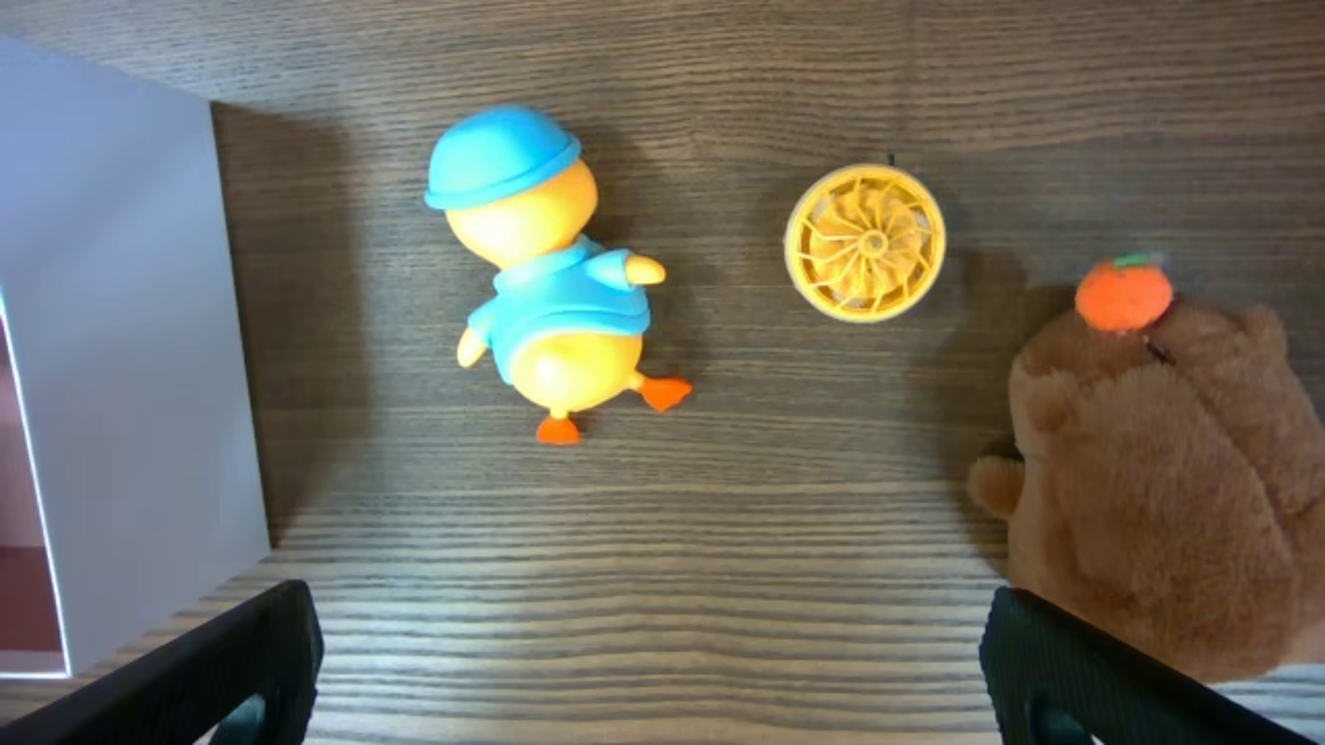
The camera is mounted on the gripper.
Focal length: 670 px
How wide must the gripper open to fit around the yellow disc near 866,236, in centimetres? Approximately 5.0cm
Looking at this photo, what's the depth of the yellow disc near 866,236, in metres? Approximately 0.217m
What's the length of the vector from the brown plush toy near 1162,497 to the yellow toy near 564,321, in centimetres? Approximately 17.4cm
